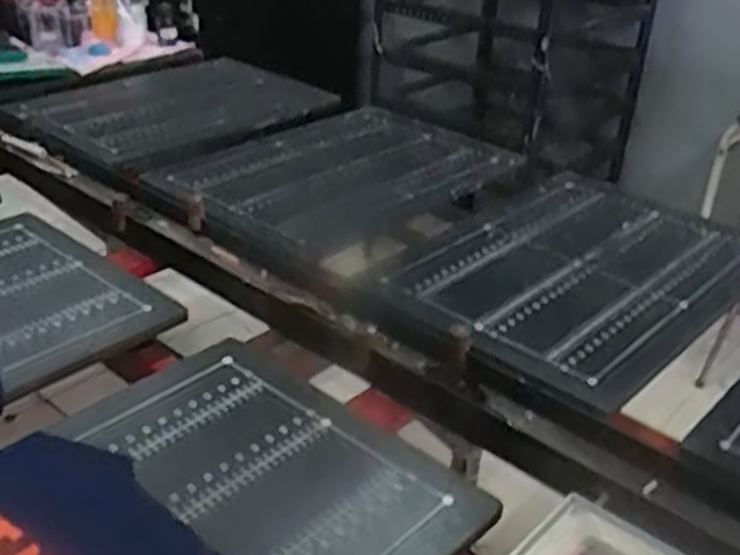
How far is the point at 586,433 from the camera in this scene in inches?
35.26

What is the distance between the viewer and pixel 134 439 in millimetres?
840

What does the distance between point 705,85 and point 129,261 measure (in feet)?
6.104

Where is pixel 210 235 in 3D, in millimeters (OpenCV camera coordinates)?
(-228, -60, 1211)

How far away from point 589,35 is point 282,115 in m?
0.969

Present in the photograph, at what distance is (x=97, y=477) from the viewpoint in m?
0.800

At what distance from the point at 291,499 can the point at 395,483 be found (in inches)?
3.97

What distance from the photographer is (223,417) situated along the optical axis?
2.902ft

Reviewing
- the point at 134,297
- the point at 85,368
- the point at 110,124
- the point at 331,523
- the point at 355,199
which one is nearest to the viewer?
the point at 331,523

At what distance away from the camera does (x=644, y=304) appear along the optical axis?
3.681 feet

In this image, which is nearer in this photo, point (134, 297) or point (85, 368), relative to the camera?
point (85, 368)

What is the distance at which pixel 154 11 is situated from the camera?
1938 mm

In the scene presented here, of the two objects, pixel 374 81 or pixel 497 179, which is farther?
pixel 374 81

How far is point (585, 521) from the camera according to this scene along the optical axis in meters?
0.765

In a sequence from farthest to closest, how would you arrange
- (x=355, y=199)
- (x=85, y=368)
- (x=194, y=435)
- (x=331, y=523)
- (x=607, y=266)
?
(x=355, y=199), (x=607, y=266), (x=85, y=368), (x=194, y=435), (x=331, y=523)

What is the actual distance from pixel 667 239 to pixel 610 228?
8.3 cm

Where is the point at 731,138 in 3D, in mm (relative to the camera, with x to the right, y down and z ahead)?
(844, -324, 2024)

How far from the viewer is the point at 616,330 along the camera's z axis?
1.070m

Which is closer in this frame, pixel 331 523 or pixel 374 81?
pixel 331 523

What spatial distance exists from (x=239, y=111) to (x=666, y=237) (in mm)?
833

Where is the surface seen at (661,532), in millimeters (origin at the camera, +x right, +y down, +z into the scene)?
(255, 223, 757)

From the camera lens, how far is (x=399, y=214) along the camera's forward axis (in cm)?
133.4

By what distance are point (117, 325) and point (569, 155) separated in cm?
170.7
